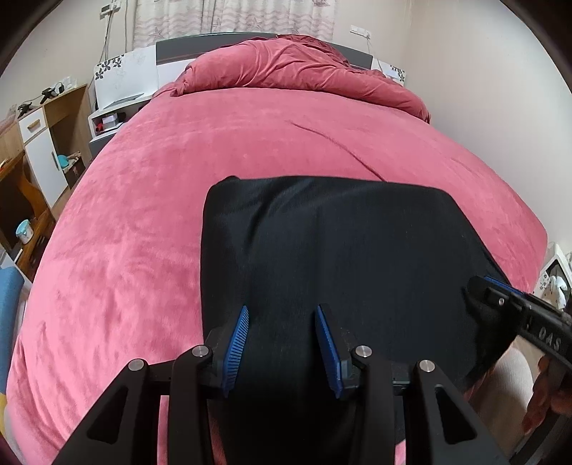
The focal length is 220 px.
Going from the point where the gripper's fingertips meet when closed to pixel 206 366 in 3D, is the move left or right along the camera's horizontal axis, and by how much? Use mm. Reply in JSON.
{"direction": "left", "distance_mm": 28}

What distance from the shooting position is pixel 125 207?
24.4cm

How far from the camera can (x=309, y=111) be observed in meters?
0.577

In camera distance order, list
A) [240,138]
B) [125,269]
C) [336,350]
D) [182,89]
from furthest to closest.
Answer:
[182,89] > [240,138] > [125,269] > [336,350]

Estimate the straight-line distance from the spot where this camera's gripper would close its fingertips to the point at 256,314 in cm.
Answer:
1.8

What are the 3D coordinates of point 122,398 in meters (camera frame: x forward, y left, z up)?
(0.047, 0.055, -0.051)

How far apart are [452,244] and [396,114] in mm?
1010

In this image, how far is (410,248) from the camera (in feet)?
0.601

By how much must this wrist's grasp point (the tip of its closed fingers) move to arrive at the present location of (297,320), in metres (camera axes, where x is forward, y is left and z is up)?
(0.005, -0.010, -0.011)

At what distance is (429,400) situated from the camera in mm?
48

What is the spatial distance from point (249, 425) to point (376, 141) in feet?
1.896

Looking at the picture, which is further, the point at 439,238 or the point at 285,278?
the point at 439,238

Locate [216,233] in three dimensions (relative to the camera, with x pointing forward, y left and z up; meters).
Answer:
(0.177, 0.054, 0.012)

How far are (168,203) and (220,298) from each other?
0.569 ft

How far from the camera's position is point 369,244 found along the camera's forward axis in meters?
0.181

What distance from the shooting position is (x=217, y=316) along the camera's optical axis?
0.454 feet

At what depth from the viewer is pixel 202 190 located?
0.272m

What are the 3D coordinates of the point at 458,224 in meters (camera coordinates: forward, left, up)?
(0.202, -0.213, 0.029)

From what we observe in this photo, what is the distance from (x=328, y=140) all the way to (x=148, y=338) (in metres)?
0.457

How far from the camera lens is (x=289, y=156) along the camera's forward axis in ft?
1.134

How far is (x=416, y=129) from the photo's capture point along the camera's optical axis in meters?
0.698

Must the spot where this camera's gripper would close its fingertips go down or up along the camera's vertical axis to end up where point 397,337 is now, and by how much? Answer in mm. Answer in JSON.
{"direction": "down", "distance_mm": 31}

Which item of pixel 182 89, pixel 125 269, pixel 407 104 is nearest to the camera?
pixel 125 269

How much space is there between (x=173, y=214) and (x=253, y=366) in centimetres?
20.2

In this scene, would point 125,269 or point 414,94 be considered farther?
point 414,94

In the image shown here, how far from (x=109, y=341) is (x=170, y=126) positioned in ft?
1.685

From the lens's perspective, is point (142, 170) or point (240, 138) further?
point (240, 138)
